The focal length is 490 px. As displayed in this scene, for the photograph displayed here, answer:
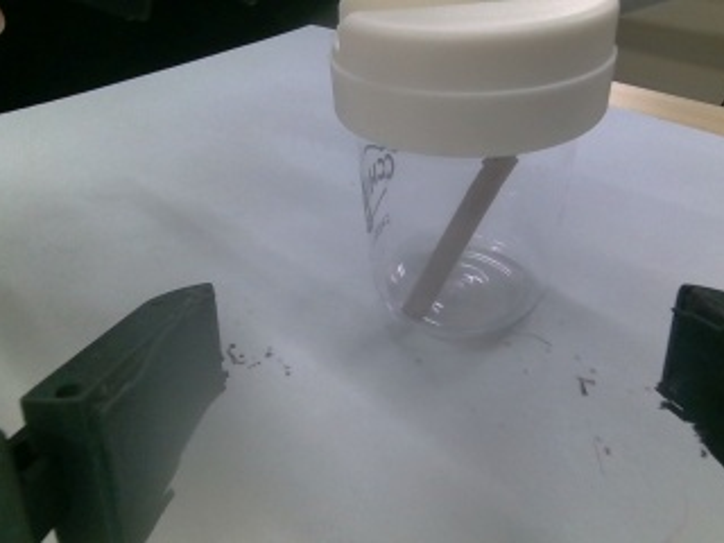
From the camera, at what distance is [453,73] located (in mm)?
112

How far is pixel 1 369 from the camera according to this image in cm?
20.2

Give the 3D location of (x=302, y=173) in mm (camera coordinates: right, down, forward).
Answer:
(-36, -60, 303)

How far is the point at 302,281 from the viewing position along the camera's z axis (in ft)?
0.738

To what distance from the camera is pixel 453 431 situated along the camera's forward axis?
0.524ft

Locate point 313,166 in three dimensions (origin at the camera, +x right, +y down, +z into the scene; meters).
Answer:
(-0.030, -0.066, 0.309)

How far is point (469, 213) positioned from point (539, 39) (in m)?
0.056

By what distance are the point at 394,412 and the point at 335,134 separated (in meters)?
0.229

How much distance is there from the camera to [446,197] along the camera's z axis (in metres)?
0.149

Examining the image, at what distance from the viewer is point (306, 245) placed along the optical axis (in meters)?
0.246

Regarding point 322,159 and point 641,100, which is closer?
point 322,159

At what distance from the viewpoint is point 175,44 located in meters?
0.850

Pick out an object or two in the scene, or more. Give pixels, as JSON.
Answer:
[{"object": "thin stick", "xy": [460, 238]}]

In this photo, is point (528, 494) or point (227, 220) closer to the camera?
point (528, 494)

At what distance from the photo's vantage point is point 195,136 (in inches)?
14.17

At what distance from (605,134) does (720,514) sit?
0.245 m

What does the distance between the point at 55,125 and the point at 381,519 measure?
0.402 metres

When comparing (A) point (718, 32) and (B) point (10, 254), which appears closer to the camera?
(B) point (10, 254)
